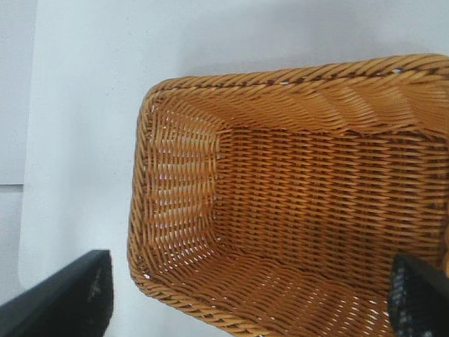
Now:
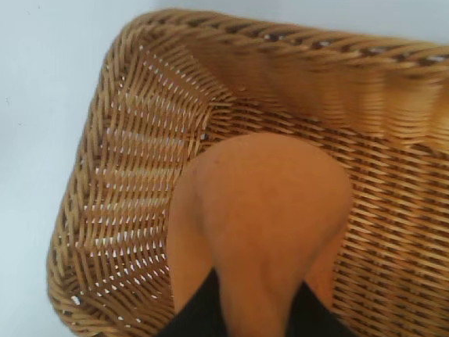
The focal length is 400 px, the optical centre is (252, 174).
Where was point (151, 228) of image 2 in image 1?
[193, 227]
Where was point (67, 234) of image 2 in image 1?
[135, 236]
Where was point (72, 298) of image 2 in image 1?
[144, 275]
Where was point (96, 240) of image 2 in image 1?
[156, 238]
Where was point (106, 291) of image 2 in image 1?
[166, 269]
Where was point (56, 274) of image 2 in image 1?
[133, 262]
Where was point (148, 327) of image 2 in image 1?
[189, 286]
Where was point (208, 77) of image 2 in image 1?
[208, 115]
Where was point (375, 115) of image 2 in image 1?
[308, 117]
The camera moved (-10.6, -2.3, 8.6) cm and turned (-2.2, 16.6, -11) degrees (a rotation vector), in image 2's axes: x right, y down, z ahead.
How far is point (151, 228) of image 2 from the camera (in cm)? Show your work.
Same point in image 1: (193, 227)
Lens distortion: small
With the camera's turn undone = (193, 227) rotated by (2.2, -16.6, 11) degrees = (58, 191)
Parallax in x = 58 − 151 = -93 px
Pixels from centre = 58 − 252 = -194 px
Depth = (focal length × move right − pixels from centre × move ahead) ÷ parallax = (400 × (-10.6) − (-194) × 8.6) ÷ (-93) = (-4240 − (-1668.4)) ÷ (-93) = -2571.6 ÷ (-93) = 27.7 cm
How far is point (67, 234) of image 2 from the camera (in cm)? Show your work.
Same point in image 1: (135, 236)
Lens distortion: small
With the camera's turn undone = (135, 236) rotated by (2.2, -16.6, 11) degrees = (-15, 189)
Parallax in x = -15 − 67 = -82 px
Pixels from centre = -15 − 252 = -267 px
Depth = (focal length × move right − pixels from centre × move ahead) ÷ parallax = (400 × (-10.6) − (-267) × 8.6) ÷ (-82) = (-4240 − (-2296.2)) ÷ (-82) = -1943.8 ÷ (-82) = 23.7 cm
